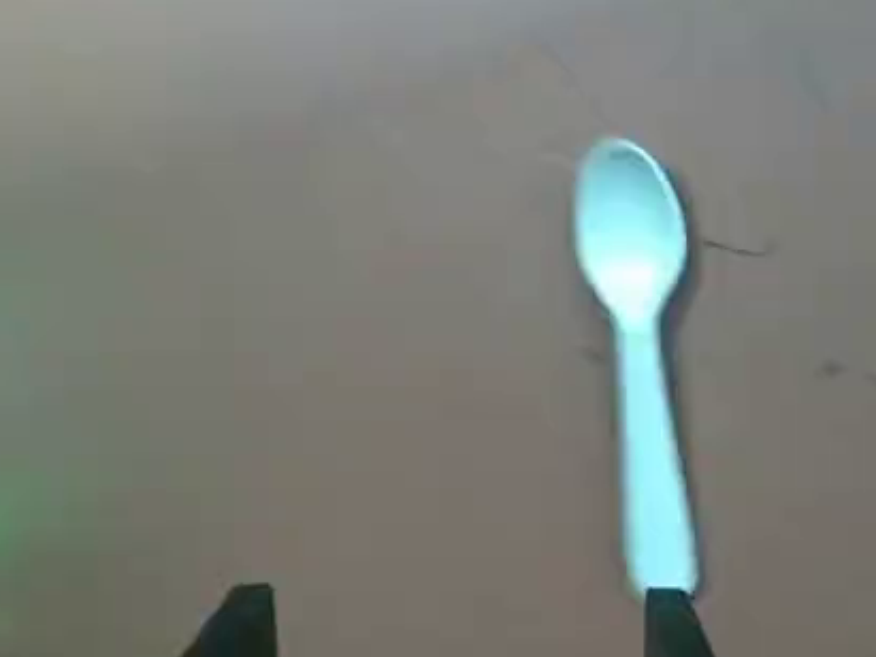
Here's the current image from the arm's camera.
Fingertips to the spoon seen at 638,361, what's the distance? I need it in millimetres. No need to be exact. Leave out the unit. 132
